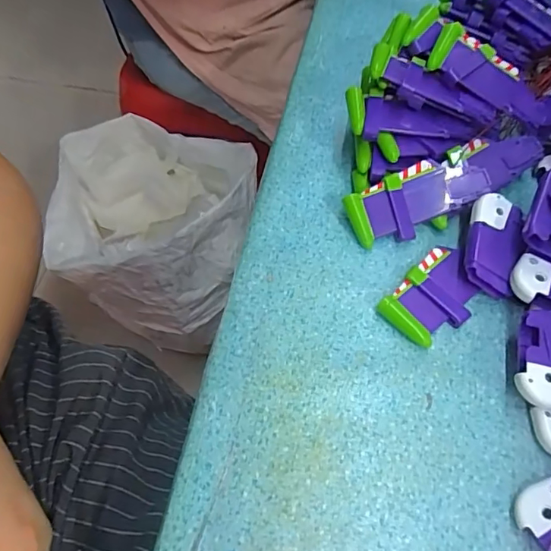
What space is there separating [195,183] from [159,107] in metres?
0.143

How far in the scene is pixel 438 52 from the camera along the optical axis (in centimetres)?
32.2

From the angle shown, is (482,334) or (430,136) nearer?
(482,334)

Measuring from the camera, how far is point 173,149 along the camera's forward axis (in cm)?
86.0

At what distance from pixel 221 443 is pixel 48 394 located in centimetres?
17.2

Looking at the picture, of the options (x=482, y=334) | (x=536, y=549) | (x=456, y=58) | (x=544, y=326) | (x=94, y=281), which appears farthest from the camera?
(x=94, y=281)

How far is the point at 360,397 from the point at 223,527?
0.099 m

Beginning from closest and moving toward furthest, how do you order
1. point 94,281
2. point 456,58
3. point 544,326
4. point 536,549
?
1. point 536,549
2. point 544,326
3. point 456,58
4. point 94,281

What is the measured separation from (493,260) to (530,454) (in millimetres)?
109

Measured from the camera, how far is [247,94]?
69.4 cm

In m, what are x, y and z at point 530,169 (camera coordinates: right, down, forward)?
(0.178, -0.074, 0.339)

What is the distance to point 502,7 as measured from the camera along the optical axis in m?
0.360

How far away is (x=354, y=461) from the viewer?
0.259 metres

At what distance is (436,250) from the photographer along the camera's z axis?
312 mm

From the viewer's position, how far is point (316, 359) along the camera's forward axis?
28.7 centimetres

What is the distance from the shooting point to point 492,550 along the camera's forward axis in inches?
9.31

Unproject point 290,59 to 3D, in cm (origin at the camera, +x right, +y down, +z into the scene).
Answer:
(2.0, -28.8, 65.0)

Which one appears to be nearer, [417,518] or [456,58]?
[417,518]

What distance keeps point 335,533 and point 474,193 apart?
21.7 cm

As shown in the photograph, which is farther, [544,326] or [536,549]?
[544,326]

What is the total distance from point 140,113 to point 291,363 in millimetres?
714

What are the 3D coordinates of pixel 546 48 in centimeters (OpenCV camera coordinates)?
(19.9, -16.7, 35.9)

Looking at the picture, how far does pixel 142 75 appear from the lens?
0.816 m
